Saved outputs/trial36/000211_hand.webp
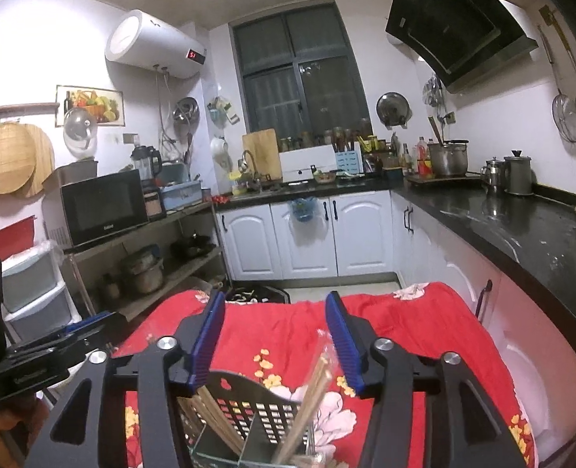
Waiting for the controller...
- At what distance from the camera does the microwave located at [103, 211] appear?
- 2.6 feet
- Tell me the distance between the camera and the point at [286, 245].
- 5.7 feet
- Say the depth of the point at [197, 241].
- 5.6 feet
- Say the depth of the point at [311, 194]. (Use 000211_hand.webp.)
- 5.2 feet
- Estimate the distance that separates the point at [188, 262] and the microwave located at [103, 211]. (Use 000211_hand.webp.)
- 2.6 feet
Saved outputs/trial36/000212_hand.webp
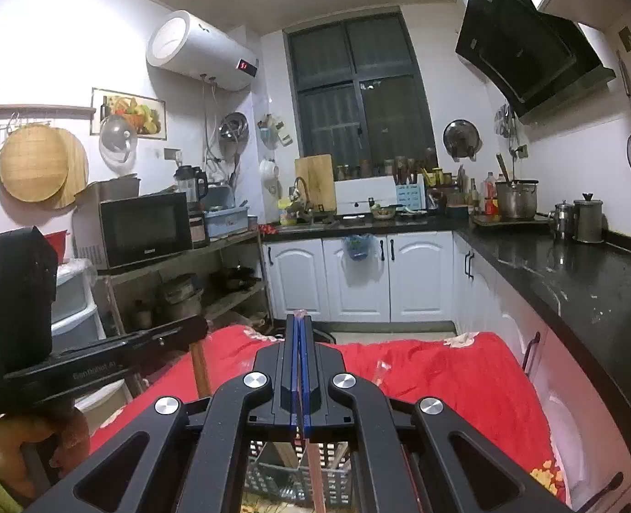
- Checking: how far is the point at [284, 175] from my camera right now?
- 7.7 feet
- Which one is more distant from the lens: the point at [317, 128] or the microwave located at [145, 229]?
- the point at [317, 128]
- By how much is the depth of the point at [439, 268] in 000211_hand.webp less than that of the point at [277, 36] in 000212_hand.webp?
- 4.5 feet
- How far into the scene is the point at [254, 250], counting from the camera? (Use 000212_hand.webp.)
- 6.3 feet
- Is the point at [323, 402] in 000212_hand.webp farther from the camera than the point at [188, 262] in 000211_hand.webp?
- no
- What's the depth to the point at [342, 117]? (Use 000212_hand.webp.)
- 7.5 feet
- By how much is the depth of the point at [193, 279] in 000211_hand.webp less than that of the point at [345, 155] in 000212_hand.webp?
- 2.6 feet
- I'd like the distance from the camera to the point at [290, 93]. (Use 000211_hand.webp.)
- 6.9 feet
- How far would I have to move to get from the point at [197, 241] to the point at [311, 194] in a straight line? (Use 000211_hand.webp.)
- 2.9 feet
